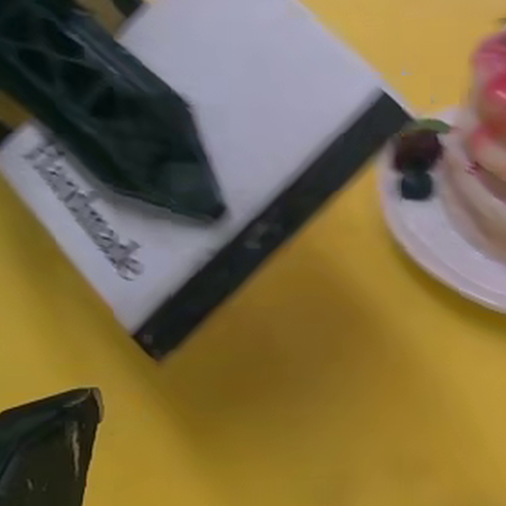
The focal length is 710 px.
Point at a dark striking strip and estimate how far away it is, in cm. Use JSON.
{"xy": [207, 289], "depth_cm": 16.2}
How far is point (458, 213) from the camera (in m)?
0.251
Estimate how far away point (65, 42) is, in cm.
16.1
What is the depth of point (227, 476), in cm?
19.3
